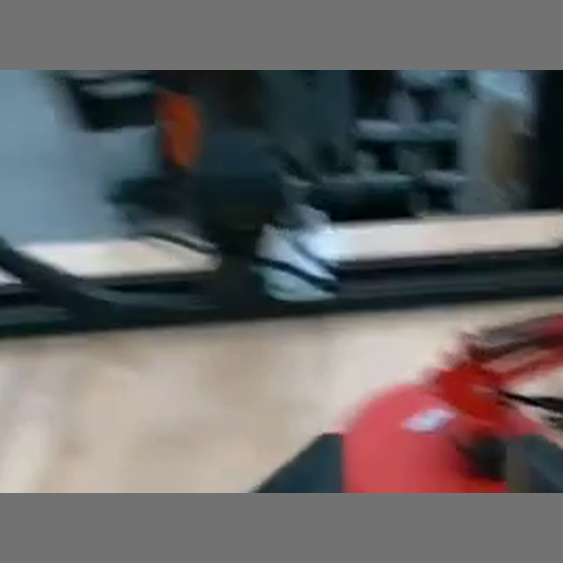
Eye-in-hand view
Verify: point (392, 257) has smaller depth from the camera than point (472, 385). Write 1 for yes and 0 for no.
0
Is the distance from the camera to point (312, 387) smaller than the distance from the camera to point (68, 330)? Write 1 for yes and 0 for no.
1
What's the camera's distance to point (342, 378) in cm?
54.7 centimetres
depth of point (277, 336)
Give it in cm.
60.5 centimetres
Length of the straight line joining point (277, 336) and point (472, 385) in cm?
23.2 centimetres
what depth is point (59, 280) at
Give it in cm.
62.0 centimetres
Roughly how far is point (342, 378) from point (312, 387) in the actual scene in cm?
2.5 centimetres
